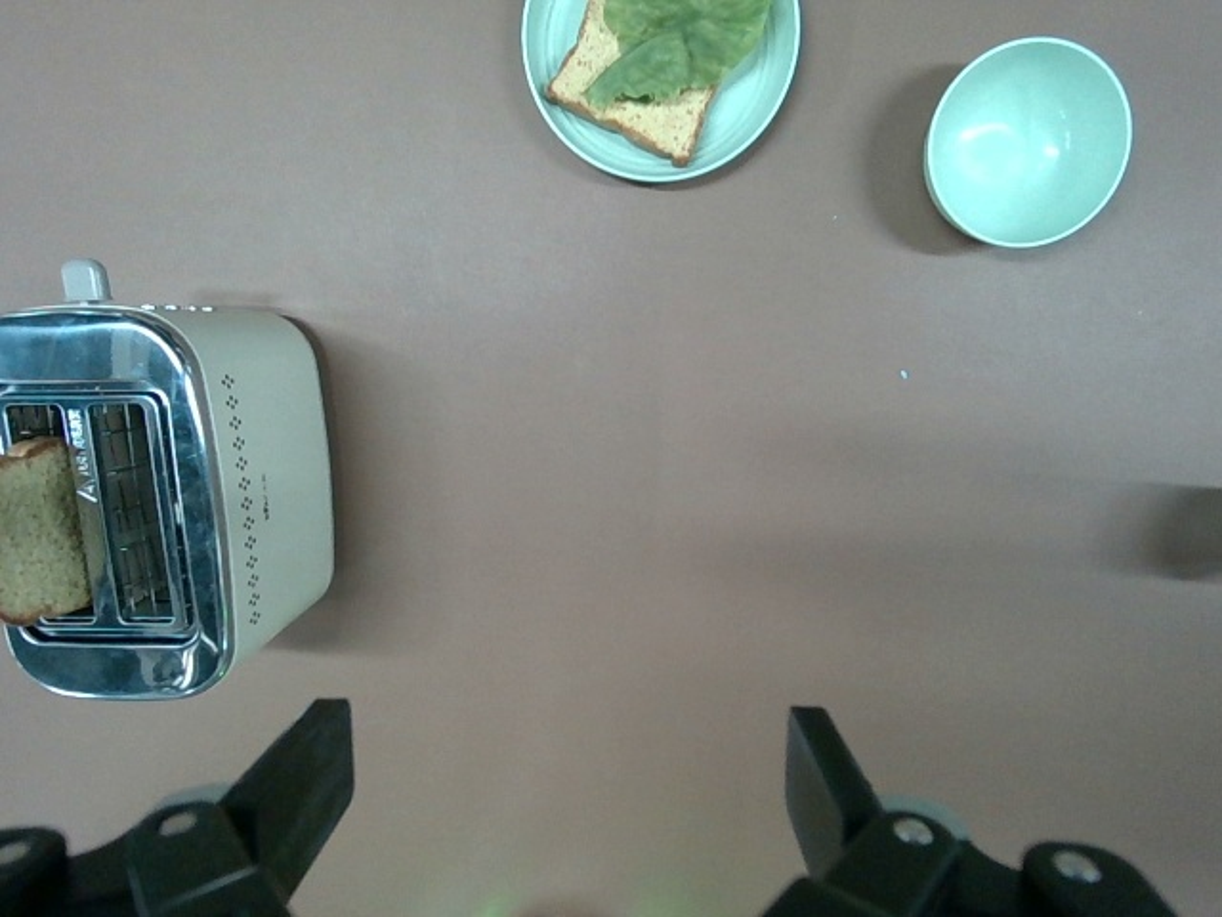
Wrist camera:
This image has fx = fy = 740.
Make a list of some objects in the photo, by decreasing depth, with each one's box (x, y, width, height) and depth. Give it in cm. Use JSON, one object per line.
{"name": "light blue plate", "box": [521, 0, 279, 183], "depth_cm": 54.2}
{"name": "bread slice", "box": [544, 0, 172, 166], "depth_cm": 53.6}
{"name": "mint green bowl", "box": [924, 36, 208, 212], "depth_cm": 53.2}
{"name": "green lettuce leaf", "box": [586, 0, 185, 109], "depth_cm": 51.3}
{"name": "bread slice", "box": [0, 437, 92, 188], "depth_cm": 44.7}
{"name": "white chrome toaster", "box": [0, 260, 334, 439], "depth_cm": 44.0}

